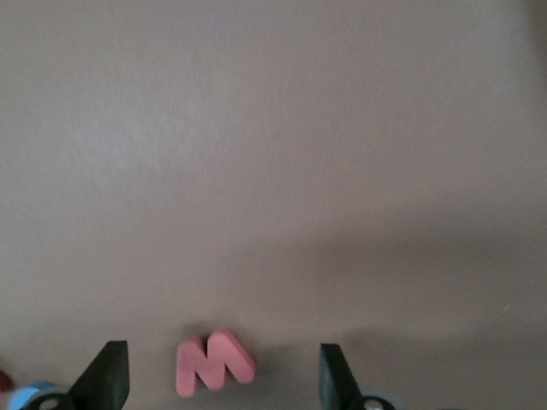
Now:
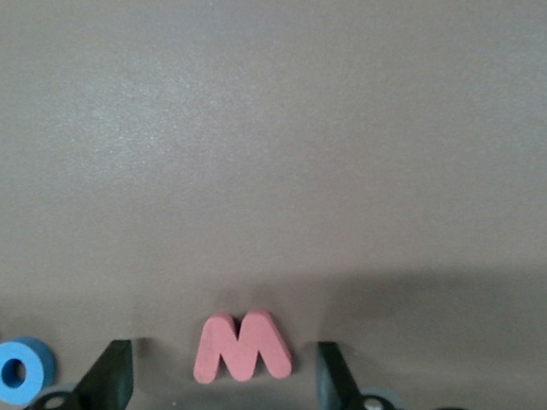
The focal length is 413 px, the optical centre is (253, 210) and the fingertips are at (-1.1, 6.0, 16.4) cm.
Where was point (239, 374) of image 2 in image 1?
[213, 385]
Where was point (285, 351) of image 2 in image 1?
[247, 360]
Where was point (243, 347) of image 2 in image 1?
[212, 363]
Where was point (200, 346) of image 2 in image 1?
[177, 367]
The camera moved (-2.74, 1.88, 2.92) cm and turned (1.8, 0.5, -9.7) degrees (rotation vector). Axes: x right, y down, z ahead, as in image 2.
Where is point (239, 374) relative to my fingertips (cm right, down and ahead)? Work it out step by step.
Match in image 1: (213, 385)
Lens distortion: small
Corrected for the turn = (213, 385) rotated by (-1.8, -0.5, 9.7) degrees = (178, 391)
Parallax in x = 178 - 239 = -61 px
Pixels from centre = 178 - 253 = -75 px
Depth = (focal length * move right - pixels from centre * move ahead) / parallax = (413 * (-2.74) - (-75) * 2.92) / (-61) = (-1131.62 - (-219)) / (-61) = -912.62 / (-61) = 15.0 cm
Right of the camera = (x - centre x) * depth / focal length = (239 - 253) * 15.0 / 413 = -0.5 cm
Down from the camera = (y - centre y) * depth / focal length = (374 - 210) * 15.0 / 413 = 6.0 cm
From the fingertips = (right, down, depth) - fingertips = (-0.5, 6.0, 15.0) - (-1.1, 6.0, 16.4) = (0.6, 0.0, -1.4) cm
If I closed now, would that point be between the fingertips? yes
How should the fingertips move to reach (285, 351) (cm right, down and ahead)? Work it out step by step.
Match in image 1: (247, 360)
Lens distortion: small
Corrected for the turn = (247, 360) rotated by (-1.8, -0.5, 9.7) degrees = (217, 371)
Parallax in x = 217 - 285 = -68 px
Pixels from centre = 217 - 253 = -36 px
Depth = (focal length * move right - pixels from centre * move ahead) / parallax = (413 * (-2.74) - (-36) * 2.92) / (-68) = (-1131.62 - (-105.12)) / (-68) = -1026.5 / (-68) = 15.1 cm
Right of the camera = (x - centre x) * depth / focal length = (285 - 253) * 15.1 / 413 = 1.2 cm
Down from the camera = (y - centre y) * depth / focal length = (351 - 210) * 15.1 / 413 = 5.2 cm
From the fingertips = (right, down, depth) - fingertips = (1.2, 5.2, 15.1) - (-1.1, 6.0, 16.4) = (2.3, -0.8, -1.3) cm
If I closed now, would that point be between the fingertips? maybe
